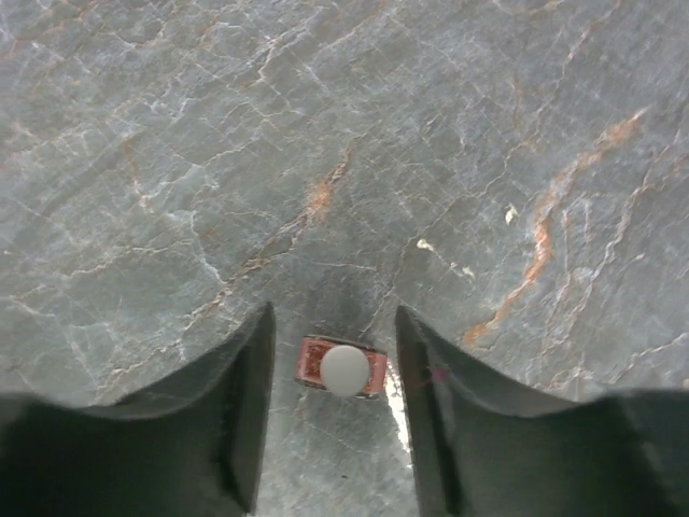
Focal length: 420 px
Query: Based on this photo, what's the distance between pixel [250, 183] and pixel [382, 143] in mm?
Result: 70 mm
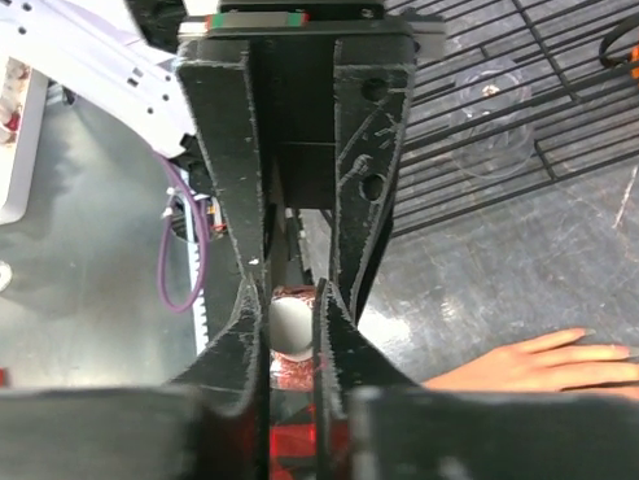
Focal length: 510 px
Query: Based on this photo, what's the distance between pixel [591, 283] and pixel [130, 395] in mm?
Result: 501 mm
